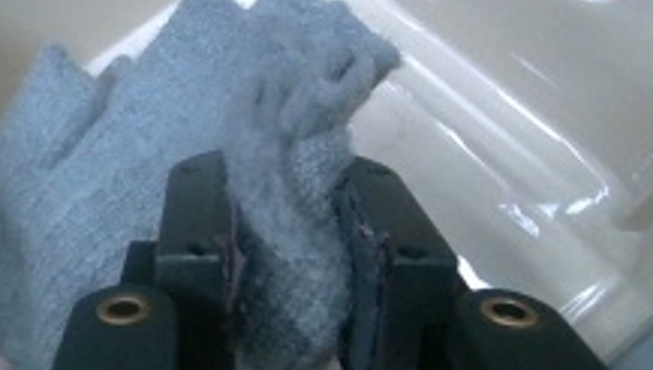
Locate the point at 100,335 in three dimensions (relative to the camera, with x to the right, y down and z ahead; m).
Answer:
(-0.023, 0.015, 0.063)

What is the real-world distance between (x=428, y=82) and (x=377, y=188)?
5.36 inches

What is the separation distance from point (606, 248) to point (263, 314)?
5.43 inches

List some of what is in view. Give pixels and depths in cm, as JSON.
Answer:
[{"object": "grey-rimmed cream plastic bin", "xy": [627, 13], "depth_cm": 16.4}]

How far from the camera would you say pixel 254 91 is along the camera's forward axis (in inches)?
4.15

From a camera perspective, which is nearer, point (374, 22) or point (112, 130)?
point (112, 130)

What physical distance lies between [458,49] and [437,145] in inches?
1.36

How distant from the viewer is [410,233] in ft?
0.27

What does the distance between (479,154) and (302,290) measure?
0.14m

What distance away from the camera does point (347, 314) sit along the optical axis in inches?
3.47

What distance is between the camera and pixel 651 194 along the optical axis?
188 millimetres

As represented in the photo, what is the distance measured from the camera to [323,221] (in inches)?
3.66

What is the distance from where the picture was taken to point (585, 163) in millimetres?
205

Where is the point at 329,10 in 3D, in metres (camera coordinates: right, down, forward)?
(0.000, -0.034, 0.130)

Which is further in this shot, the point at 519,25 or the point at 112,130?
the point at 519,25

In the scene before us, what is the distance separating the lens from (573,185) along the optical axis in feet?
0.67

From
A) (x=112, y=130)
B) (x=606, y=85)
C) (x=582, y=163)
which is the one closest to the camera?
(x=112, y=130)

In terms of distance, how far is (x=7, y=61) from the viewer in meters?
0.21
